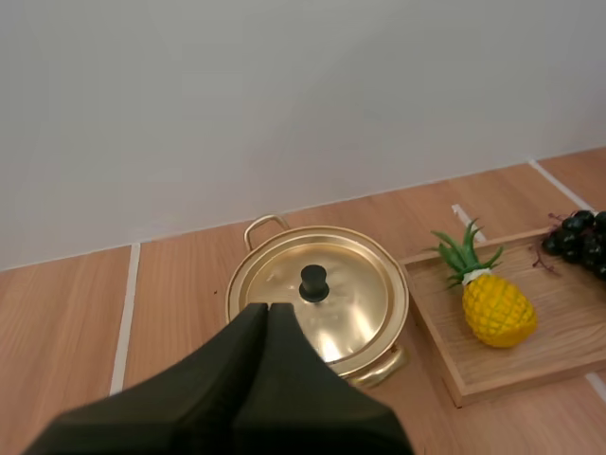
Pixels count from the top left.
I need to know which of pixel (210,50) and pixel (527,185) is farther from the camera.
Pixel (527,185).
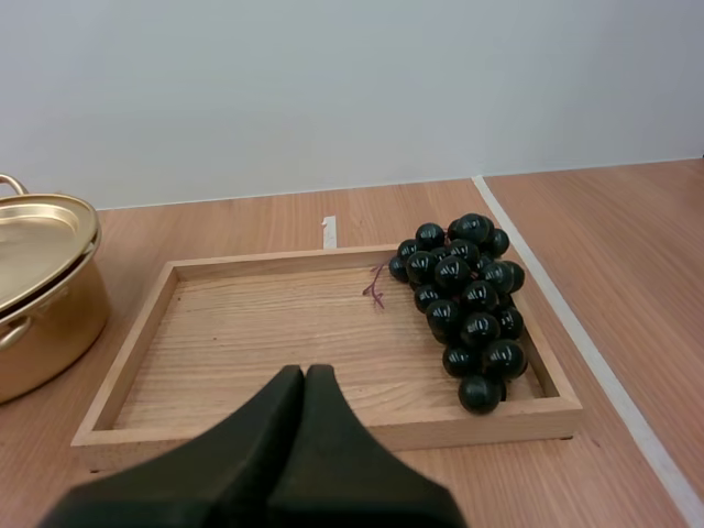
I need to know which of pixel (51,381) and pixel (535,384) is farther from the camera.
Pixel (51,381).
